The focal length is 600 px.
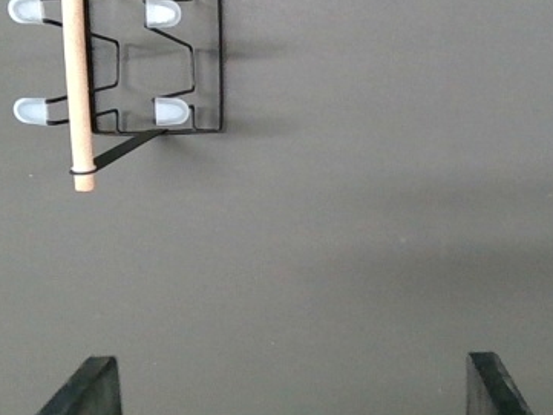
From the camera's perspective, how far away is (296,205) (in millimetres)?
619

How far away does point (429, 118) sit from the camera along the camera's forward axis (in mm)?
577

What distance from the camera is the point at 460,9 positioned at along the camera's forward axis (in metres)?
0.55

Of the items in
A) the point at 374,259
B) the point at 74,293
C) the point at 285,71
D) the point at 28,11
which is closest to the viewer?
the point at 28,11

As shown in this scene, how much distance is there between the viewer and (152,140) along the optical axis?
615 mm

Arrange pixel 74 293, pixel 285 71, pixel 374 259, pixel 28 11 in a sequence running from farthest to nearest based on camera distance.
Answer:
pixel 74 293
pixel 374 259
pixel 285 71
pixel 28 11

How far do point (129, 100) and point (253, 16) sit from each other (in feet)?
0.50

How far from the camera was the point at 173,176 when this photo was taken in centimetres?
62.5

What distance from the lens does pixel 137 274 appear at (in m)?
0.66

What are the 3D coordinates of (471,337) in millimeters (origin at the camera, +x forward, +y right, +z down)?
(639, 213, 142)

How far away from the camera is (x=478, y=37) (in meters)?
0.55

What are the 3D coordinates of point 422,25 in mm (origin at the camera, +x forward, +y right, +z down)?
(553, 141, -176)

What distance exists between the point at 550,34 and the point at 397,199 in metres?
0.22

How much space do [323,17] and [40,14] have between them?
25.3cm

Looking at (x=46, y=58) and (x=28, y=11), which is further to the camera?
(x=46, y=58)

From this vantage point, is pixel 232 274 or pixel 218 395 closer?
pixel 232 274

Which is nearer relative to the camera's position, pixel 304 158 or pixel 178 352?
pixel 304 158

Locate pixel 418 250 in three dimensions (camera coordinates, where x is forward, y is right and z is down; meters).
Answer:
(0.618, 0.150, 0.045)

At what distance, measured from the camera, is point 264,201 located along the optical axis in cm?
62.2

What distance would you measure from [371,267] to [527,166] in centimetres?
19.2

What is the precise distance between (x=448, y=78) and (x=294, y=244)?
0.23m

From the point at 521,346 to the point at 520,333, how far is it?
0.02 m

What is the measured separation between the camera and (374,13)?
0.56m
